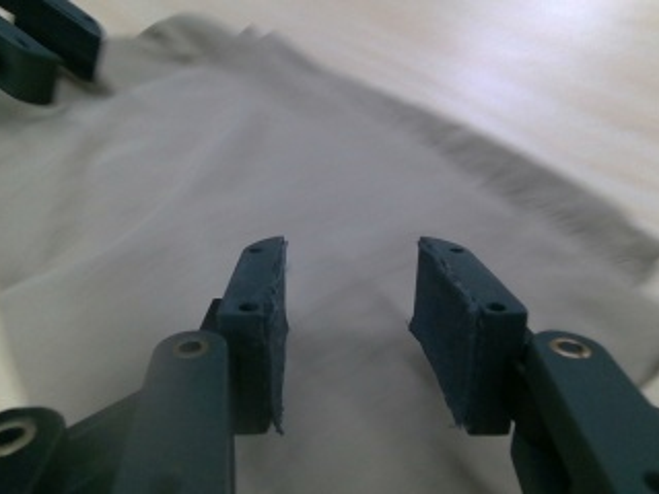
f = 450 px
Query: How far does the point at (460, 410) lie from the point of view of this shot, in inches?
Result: 3 in.
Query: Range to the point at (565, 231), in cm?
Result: 19 cm.
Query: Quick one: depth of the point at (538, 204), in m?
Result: 0.20 m.
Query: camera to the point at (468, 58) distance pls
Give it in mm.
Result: 272 mm.
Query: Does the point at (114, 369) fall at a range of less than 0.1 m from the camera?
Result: No.
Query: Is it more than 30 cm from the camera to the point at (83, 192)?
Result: No.
